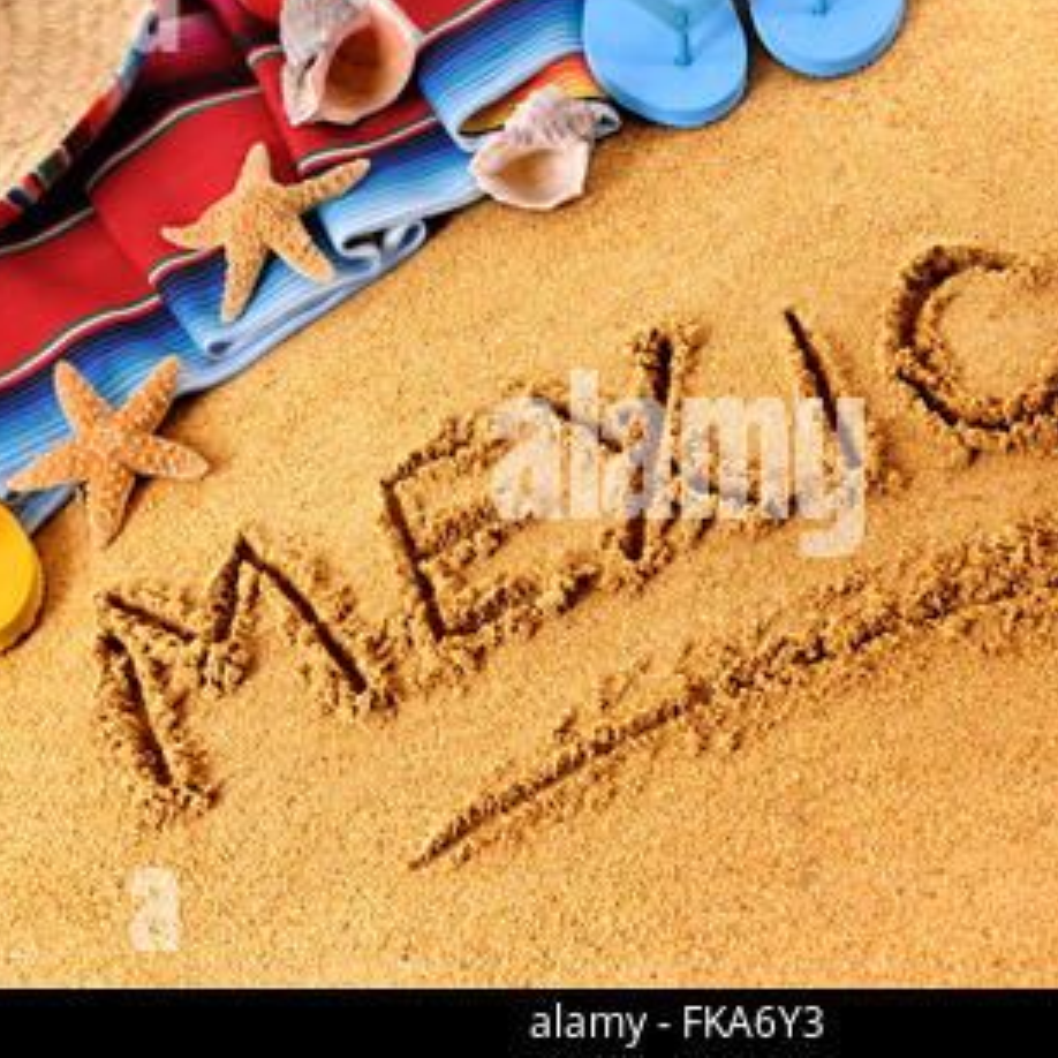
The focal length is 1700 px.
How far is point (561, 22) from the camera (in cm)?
103.0
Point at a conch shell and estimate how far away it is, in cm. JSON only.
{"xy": [344, 50], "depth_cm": 102.9}
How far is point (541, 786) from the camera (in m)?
0.865
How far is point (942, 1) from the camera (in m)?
1.054
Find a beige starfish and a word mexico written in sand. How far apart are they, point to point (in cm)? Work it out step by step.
Beige starfish: at (264, 226), depth ≈ 98.2 cm
Word mexico written in sand: at (637, 544), depth ≈ 91.7 cm
Gap across the image ≈ 28.3 cm
Depth gap = 98.2 - 91.7 = 6.5 cm
Straight-line distance = sqrt(gap across the image^2 + depth gap^2) = sqrt(28.3^2 + 6.5^2) = 29.0 cm
